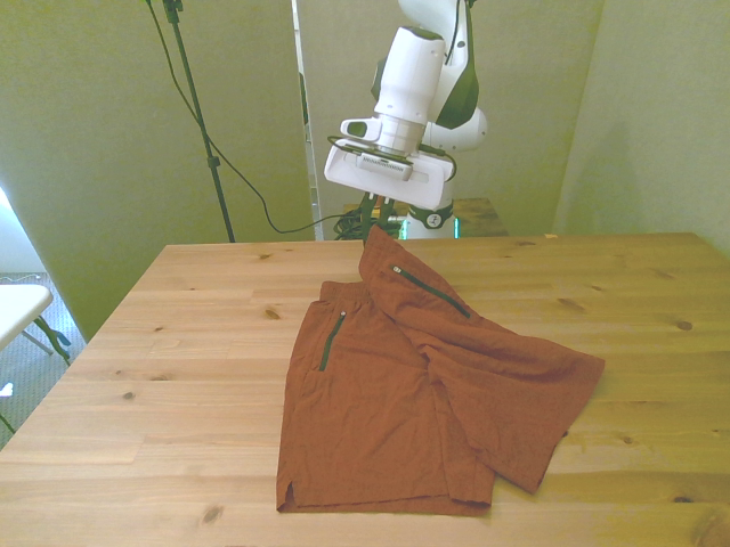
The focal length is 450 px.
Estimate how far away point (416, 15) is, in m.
0.843
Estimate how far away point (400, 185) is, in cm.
73.9
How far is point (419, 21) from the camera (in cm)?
85.2
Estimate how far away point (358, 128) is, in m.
0.708
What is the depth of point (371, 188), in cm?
75.1
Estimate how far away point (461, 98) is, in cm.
74.4
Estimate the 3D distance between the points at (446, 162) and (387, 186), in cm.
10.3
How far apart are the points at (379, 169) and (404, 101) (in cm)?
11.3
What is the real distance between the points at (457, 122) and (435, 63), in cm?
13.5
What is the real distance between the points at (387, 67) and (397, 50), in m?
0.028
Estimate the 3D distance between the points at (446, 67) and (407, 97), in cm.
13.9
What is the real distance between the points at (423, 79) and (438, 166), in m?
0.133
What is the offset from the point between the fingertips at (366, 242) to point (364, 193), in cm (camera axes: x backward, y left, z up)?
4.0, 0.4, 8.1
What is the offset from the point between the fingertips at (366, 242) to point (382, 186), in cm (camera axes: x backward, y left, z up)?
5.7, -2.6, 8.9
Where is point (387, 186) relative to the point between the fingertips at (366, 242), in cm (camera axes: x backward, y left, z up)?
5.8, -3.4, 8.9
